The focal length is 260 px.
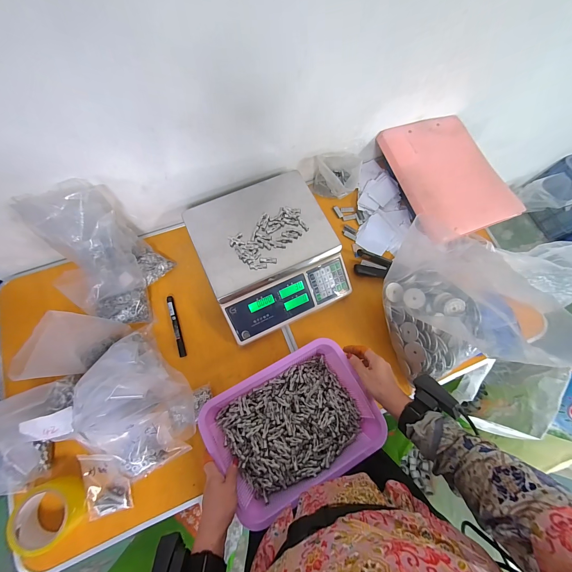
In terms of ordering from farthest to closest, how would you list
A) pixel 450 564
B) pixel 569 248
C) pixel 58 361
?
1. pixel 569 248
2. pixel 58 361
3. pixel 450 564

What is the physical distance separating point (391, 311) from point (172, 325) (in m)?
0.491

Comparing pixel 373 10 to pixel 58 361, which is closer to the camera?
pixel 373 10

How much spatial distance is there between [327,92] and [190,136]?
10.77 inches

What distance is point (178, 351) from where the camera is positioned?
582 millimetres

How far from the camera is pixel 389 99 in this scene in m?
0.584

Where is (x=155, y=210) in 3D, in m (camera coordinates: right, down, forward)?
(-0.306, -0.176, 0.610)

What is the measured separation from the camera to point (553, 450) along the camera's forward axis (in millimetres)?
645

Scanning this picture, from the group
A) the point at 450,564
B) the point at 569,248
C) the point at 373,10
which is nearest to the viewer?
the point at 450,564

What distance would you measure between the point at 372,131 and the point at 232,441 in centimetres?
76.5

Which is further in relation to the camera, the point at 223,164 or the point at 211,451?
the point at 223,164

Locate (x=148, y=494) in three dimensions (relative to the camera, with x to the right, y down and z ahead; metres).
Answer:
(-0.265, 0.401, 0.502)

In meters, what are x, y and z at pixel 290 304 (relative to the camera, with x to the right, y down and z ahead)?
(0.010, 0.041, 0.582)

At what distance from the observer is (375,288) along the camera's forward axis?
64.1 cm

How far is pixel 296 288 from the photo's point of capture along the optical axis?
57.9 centimetres

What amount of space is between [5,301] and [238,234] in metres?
0.535

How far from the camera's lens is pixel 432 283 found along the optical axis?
548 mm

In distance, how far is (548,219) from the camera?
5.142ft

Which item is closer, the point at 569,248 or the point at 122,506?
the point at 122,506

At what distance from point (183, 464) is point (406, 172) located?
80.6 centimetres

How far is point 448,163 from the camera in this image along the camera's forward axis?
64.2 centimetres

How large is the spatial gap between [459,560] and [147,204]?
27.38 inches

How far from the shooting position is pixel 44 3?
27.7 centimetres
